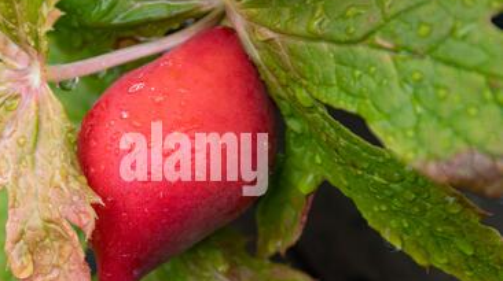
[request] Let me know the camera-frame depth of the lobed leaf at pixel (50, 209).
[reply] approximately 20.4 centimeters
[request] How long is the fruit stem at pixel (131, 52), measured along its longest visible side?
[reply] approximately 3.4 centimeters
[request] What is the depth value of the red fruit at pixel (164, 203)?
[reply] approximately 20.8 centimeters
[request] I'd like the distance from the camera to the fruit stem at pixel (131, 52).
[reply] approximately 22.1 centimeters
